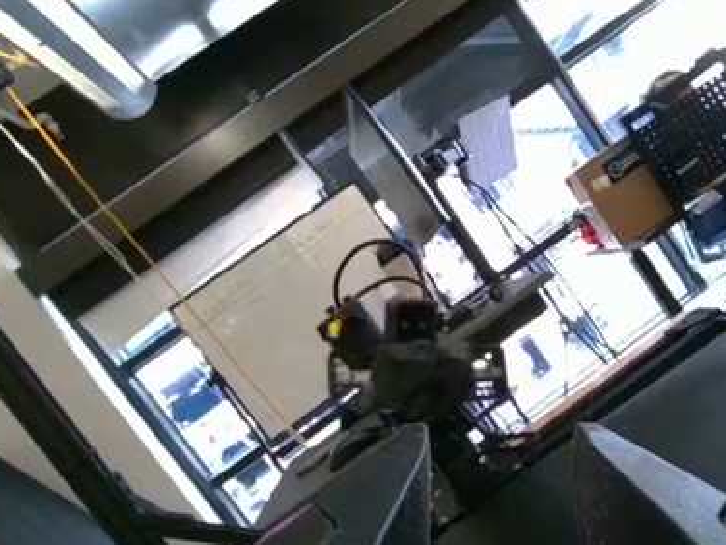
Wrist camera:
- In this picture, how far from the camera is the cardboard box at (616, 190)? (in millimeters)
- 2384 mm
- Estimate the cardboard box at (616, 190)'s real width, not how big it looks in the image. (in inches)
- 10.6 in
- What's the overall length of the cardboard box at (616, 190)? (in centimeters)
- 38.4 cm
